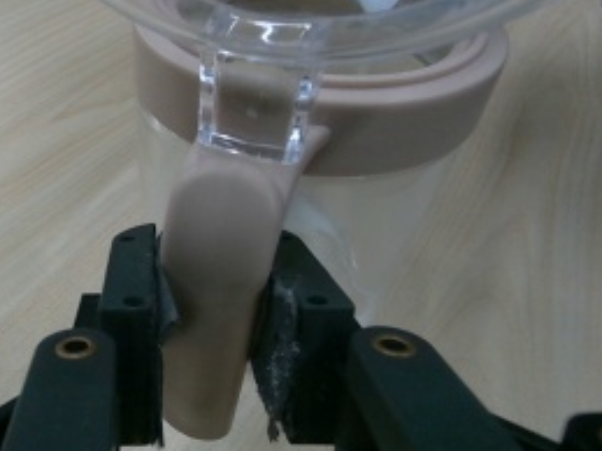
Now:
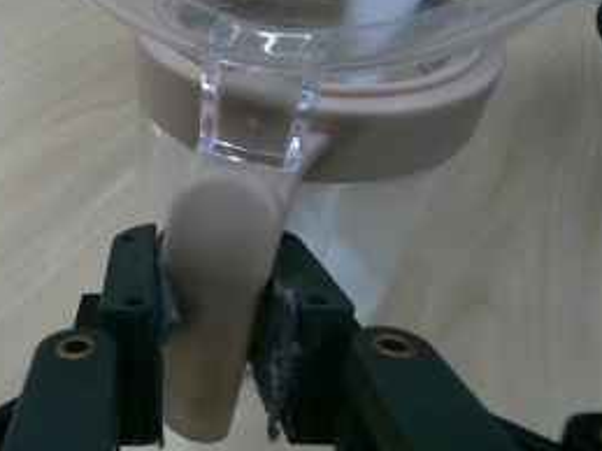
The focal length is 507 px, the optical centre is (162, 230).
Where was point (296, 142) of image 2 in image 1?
[296, 135]
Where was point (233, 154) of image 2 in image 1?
[232, 147]
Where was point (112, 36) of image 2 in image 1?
[112, 32]
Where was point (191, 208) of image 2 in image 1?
[190, 202]
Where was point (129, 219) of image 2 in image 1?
[128, 217]
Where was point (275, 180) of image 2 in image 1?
[275, 173]
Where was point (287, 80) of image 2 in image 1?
[286, 70]
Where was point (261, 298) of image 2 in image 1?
on the gripper
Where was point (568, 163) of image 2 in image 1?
[572, 157]
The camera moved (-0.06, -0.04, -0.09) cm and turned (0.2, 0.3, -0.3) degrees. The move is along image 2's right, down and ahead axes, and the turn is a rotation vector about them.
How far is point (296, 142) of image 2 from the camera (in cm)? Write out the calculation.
In image 1: (296, 135)
Lens distortion: small
With the camera's turn undone = (296, 135) rotated by (-0.2, -0.3, 0.3) degrees = (294, 138)
Shift in y = 138 − 142 = -4 px, too small to triangulate
Estimated depth ≈ 7.0 cm
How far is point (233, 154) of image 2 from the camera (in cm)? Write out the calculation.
In image 1: (232, 147)
Lens distortion: small
With the camera's turn undone = (232, 147) rotated by (-0.2, -0.3, 0.3) degrees = (230, 149)
Shift in y = 149 − 154 = -5 px, too small to triangulate
Estimated depth ≈ 7.1 cm
